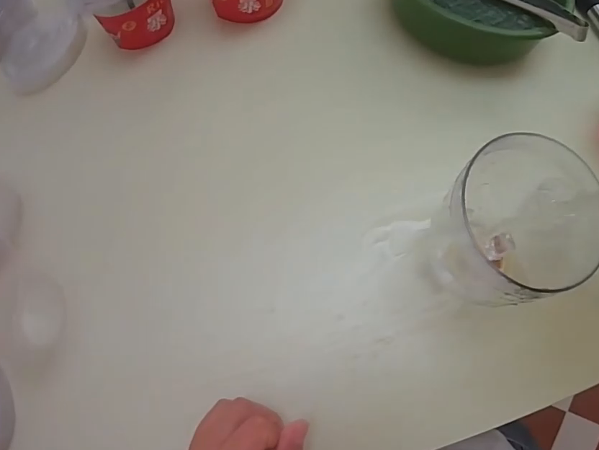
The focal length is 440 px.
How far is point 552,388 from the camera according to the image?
0.283 metres

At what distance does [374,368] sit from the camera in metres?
0.301

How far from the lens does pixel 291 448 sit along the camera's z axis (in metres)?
0.245

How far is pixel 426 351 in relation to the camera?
29.9 centimetres

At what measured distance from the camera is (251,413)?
252 mm

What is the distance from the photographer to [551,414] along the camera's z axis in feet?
3.033
